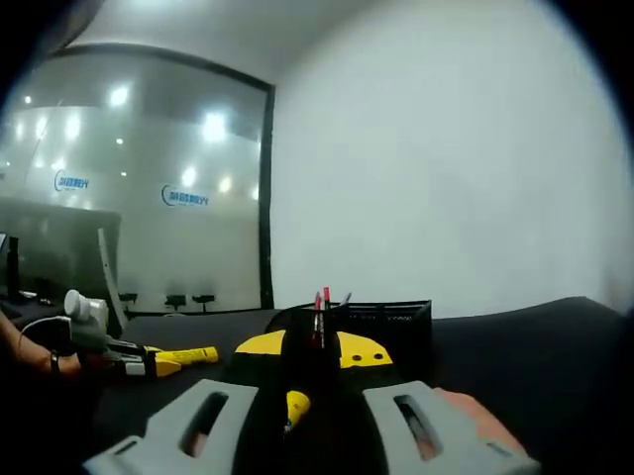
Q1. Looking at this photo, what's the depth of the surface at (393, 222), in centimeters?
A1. 60.3

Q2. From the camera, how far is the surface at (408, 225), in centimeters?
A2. 56.6

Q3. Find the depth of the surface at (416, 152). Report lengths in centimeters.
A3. 54.8

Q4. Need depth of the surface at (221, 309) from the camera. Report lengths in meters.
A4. 0.889

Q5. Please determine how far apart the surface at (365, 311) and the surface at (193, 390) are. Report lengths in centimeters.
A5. 27.8

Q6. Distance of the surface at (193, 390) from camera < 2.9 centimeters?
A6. no

